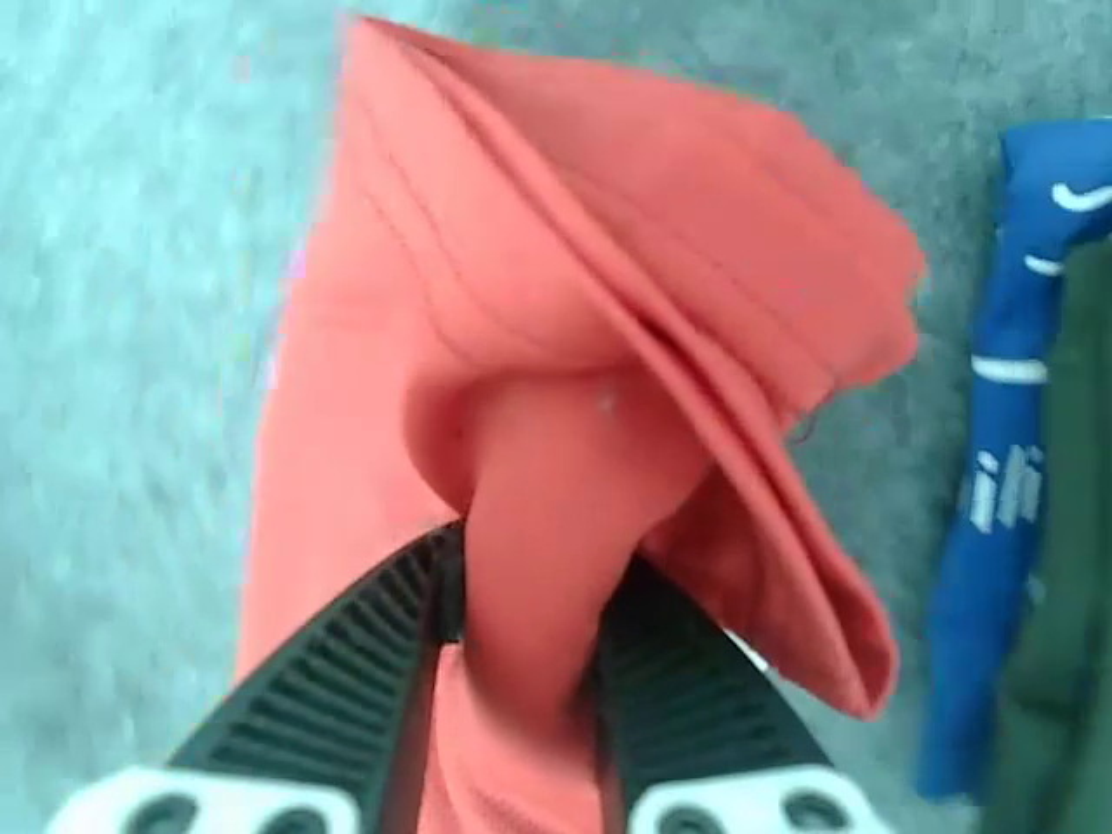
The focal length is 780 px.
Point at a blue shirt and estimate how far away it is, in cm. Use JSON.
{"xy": [999, 503], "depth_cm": 17.5}
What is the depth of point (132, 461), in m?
0.211
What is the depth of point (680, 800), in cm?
7.6
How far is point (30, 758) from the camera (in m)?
0.244
